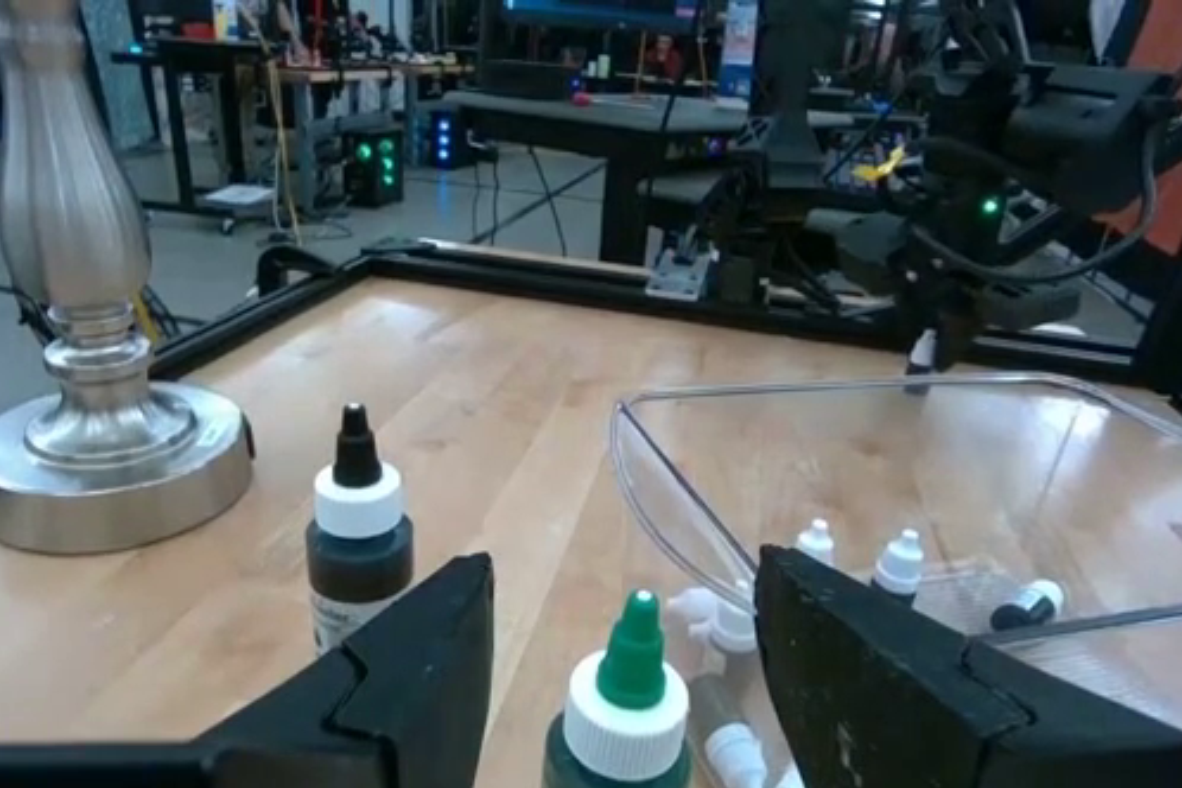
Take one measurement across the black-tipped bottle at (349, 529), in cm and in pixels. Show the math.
Physical span ≈ 3.3 cm
Edges: (307, 529), (411, 529)
Span in pixels = 411 − 307 = 104 px
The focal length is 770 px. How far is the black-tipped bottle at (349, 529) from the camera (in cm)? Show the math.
Depth = focal length × physical span / span in pixels = 770 × 3.3 / 104 = 24.4 cm
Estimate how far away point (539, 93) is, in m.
1.188
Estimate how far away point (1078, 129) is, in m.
0.398
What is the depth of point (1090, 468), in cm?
51.1
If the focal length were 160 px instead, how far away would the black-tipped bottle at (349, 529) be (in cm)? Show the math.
Depth = focal length × physical span / span in pixels = 160 × 3.3 / 104 = 5.1 cm
